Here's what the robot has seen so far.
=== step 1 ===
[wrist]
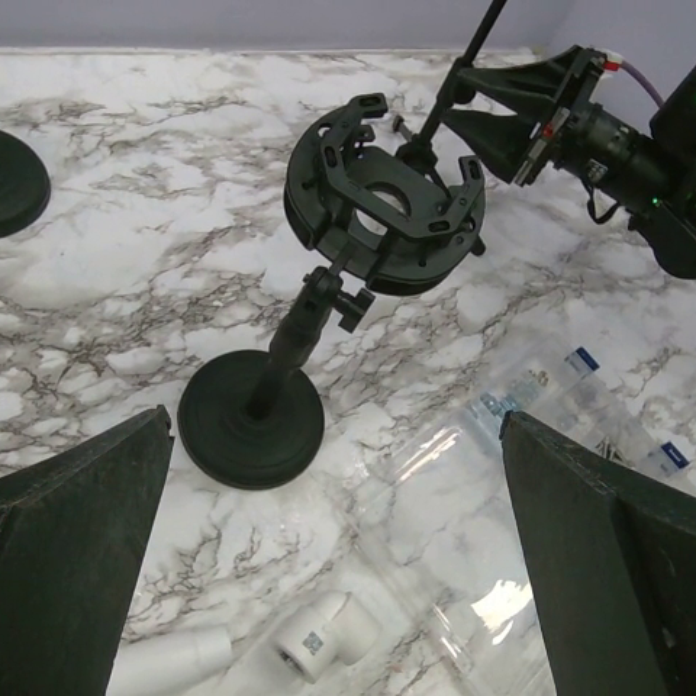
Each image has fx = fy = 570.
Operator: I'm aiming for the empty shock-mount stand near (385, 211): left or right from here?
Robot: right
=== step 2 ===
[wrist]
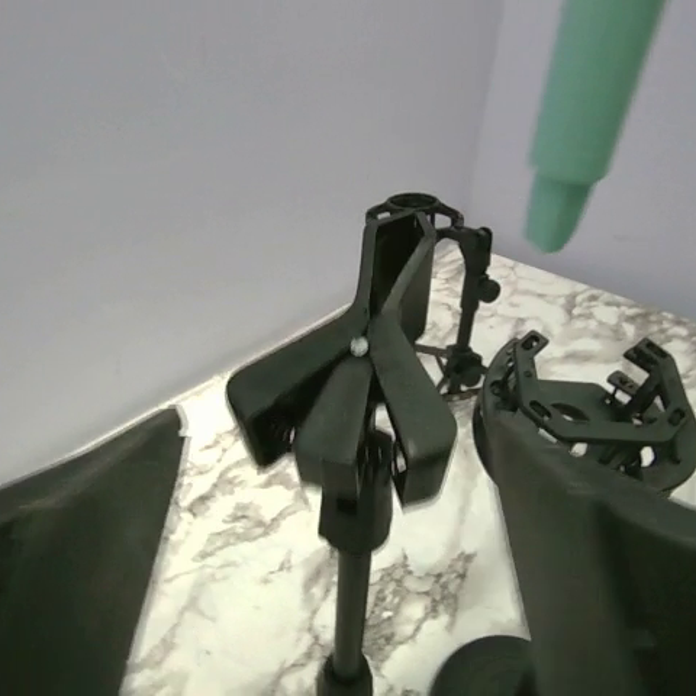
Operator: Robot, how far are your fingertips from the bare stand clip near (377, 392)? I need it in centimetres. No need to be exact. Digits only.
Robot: 3
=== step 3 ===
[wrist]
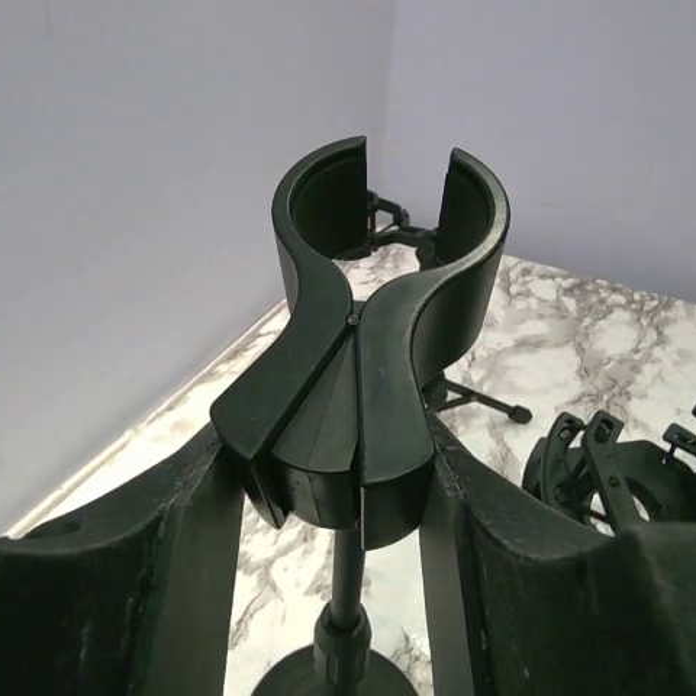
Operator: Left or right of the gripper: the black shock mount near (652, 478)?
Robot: right
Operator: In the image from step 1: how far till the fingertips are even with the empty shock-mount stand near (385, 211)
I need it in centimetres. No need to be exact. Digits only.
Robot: 15
